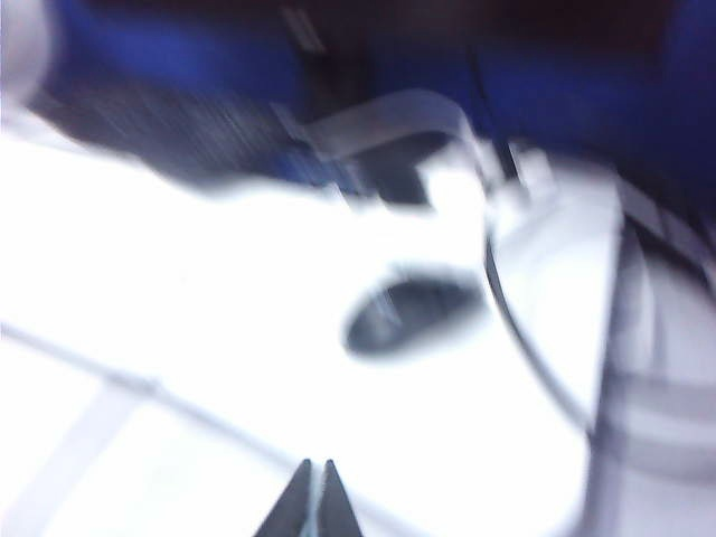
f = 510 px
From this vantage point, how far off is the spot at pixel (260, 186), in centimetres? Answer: It's 49.9 cm away.
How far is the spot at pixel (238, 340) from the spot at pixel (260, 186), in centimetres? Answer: Roughly 22.0 cm in a straight line.
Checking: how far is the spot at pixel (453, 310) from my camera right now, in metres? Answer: Its depth is about 0.321 m.
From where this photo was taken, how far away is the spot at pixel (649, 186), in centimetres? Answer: Roughly 51.4 cm from the viewpoint.
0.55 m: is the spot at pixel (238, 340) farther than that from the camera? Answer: no
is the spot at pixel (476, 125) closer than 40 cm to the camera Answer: no
